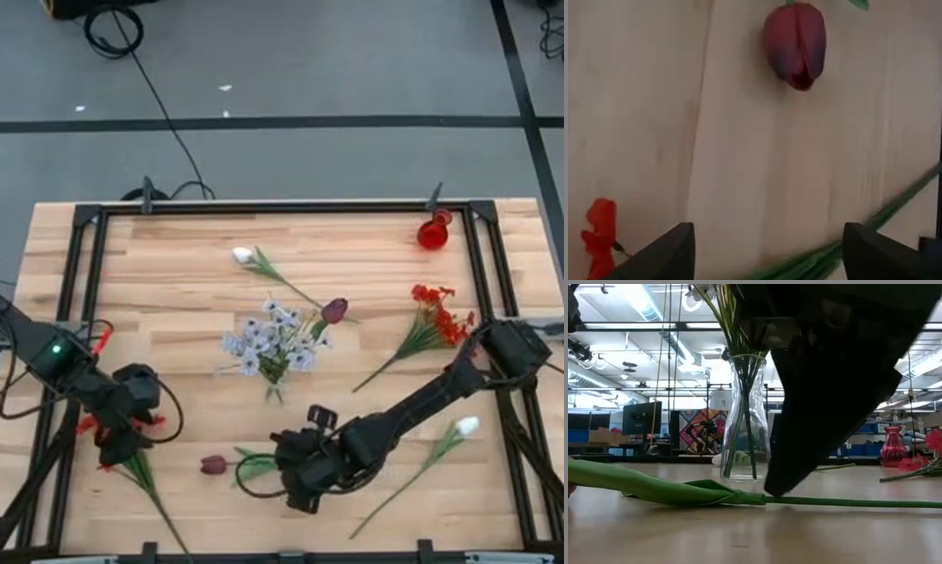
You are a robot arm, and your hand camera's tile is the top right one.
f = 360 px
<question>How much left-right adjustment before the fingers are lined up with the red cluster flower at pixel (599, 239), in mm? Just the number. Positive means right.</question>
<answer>-76</answer>
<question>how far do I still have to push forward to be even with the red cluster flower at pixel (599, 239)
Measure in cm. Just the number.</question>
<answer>5.2</answer>
